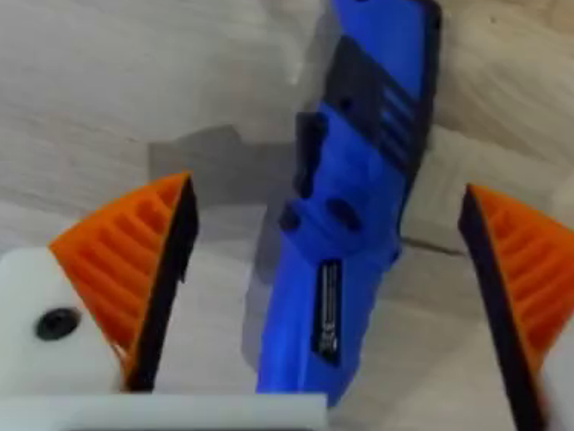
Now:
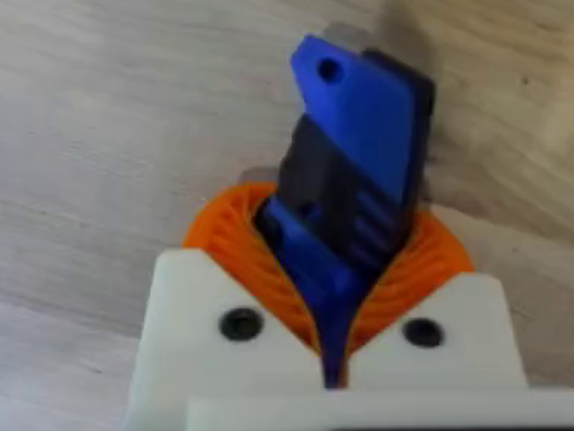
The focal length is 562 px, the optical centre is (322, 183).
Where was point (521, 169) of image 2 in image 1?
[489, 91]
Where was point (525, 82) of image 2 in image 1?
[493, 21]
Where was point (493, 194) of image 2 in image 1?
[468, 111]
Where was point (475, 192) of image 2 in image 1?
[454, 110]
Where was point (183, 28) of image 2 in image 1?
out of view
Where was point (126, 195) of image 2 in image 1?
[172, 113]
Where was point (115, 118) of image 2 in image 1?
[166, 46]
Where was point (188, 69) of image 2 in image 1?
[229, 5]
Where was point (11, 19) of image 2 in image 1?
out of view
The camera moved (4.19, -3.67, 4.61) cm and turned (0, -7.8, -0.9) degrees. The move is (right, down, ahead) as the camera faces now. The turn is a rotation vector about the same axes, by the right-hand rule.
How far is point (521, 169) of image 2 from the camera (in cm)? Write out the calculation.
Same point in image 1: (489, 91)
Lens distortion: small
Corrected for the turn = (489, 91) rotated by (0, 7.8, 0.9) degrees = (578, 90)
Disparity in y = 90 − 169 = -79 px
Pixels from centre = 90 − 183 = -93 px
Depth = (focal length × move down − pixels from centre × move ahead) / disparity = (562 × (-3.67) − (-93) × 4.61) / (-79) = (-2062.54 − (-428.73)) / (-79) = -1633.81 / (-79) = 20.7 cm
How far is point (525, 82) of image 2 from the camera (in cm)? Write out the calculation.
Same point in image 1: (493, 21)
Lens distortion: small
Corrected for the turn = (493, 21) rotated by (0, 7.8, 0.9) degrees = (584, 16)
Disparity in y = 16 − 82 = -66 px
Pixels from centre = 16 − 183 = -167 px
Depth = (focal length × move down − pixels from centre × move ahead) / disparity = (562 × (-3.67) − (-167) × 4.61) / (-66) = (-2062.54 − (-769.87)) / (-66) = -1292.67 / (-66) = 19.6 cm
